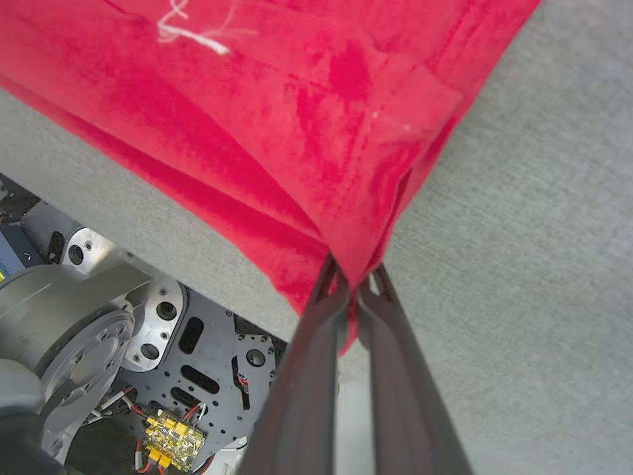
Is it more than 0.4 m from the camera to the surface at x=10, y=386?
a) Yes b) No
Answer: b
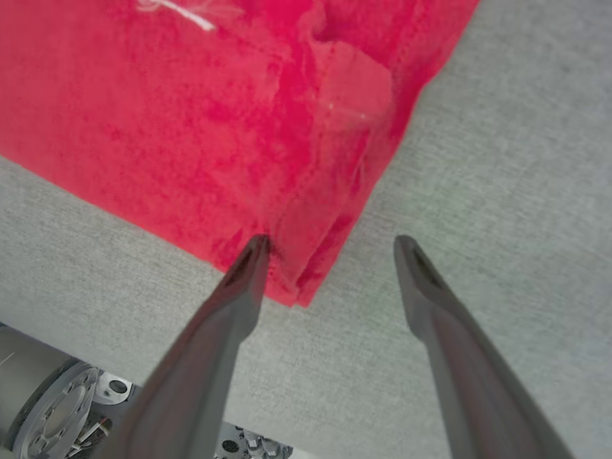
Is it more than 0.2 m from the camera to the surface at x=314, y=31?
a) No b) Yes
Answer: a
